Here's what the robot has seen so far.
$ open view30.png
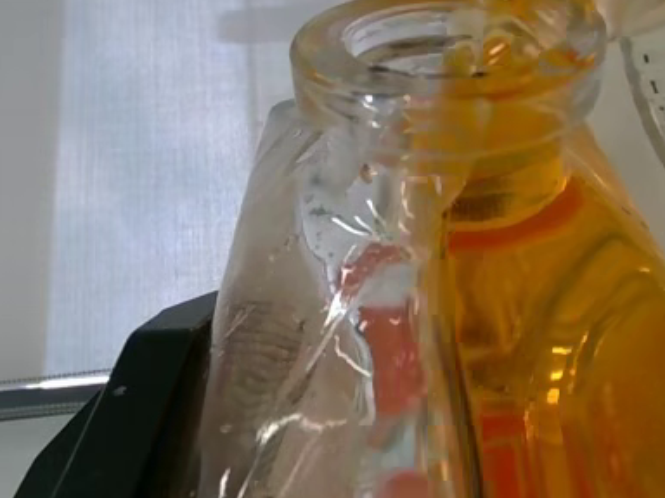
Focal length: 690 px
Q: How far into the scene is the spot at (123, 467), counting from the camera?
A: 6.4 cm
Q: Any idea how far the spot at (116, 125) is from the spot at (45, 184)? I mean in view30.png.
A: 9.8 cm
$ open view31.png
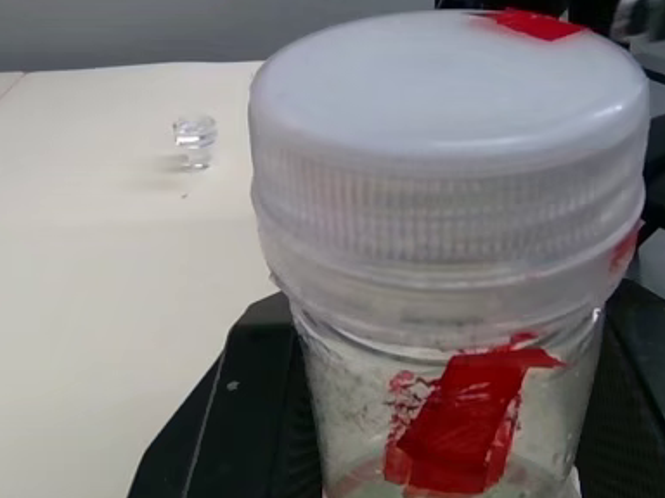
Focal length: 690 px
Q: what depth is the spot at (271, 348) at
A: 7.1 cm
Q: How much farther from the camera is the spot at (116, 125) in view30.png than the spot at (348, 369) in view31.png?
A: 69.6 cm
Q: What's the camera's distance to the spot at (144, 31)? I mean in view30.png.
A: 77.8 cm
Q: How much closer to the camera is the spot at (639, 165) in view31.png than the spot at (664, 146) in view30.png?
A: 17.9 cm
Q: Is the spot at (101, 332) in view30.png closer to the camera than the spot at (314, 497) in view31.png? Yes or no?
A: no
